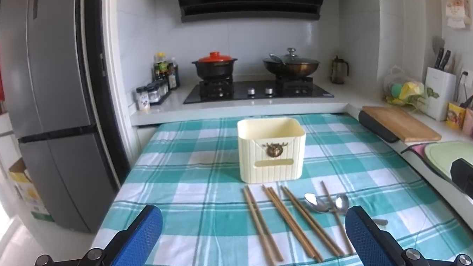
**Pushed sideways the short way to the frame's border, which border does the fridge @ (82, 183) hit, right or left?**
left

**Which side of centre would the fridge @ (82, 183) appear on in a copy of this photo wrongly mirrored left-to-right twice, right or left?**
left

